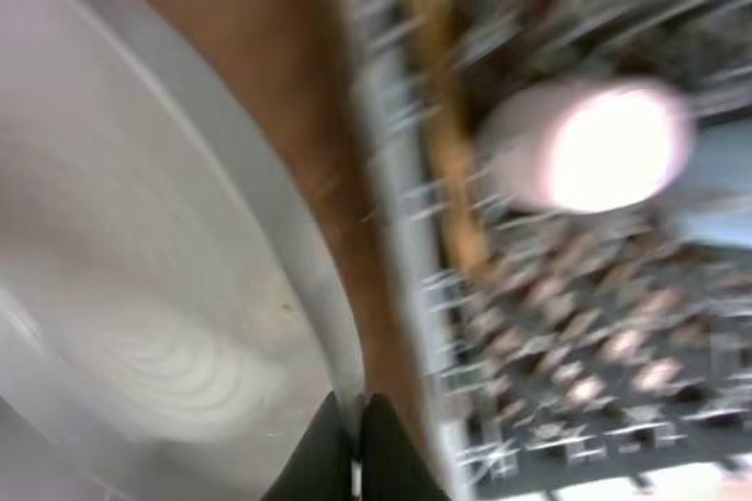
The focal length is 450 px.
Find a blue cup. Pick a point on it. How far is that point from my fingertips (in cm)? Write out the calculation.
Where the fingertips would meet: at (348, 415), depth ~ 9.5 cm
Blue cup: at (744, 181), depth ~ 24.0 cm
Ahead = object depth - fingertip depth = 24.0 - 9.5 = 14.5 cm
Right of the fingertips ~ 21.1 cm
Down from the fingertips ~ -7.1 cm
Total distance = sqrt(ahead**2 + right**2 + down**2) = sqrt(14.5**2 + 21.1**2 + (-7.1)**2) = 26.6 cm
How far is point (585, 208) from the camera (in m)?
0.213
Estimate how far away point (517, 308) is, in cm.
32.2
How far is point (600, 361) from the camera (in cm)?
33.0
